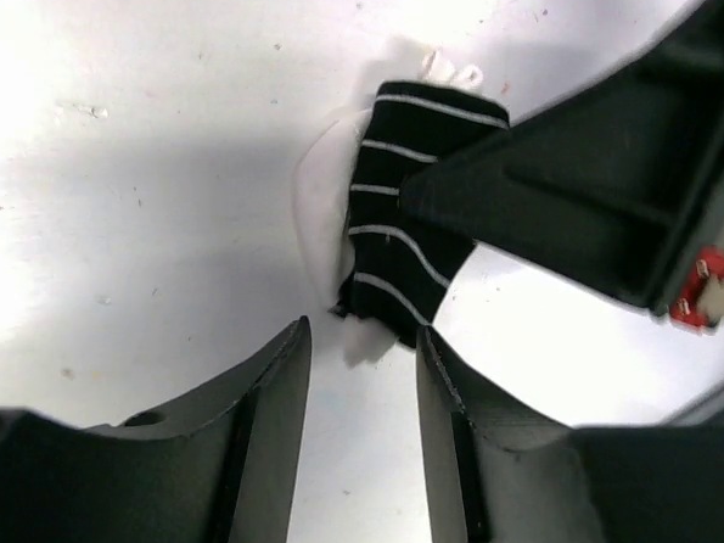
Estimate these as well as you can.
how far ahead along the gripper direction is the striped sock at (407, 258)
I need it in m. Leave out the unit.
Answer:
0.03
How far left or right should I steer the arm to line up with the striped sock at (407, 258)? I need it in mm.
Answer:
14 right
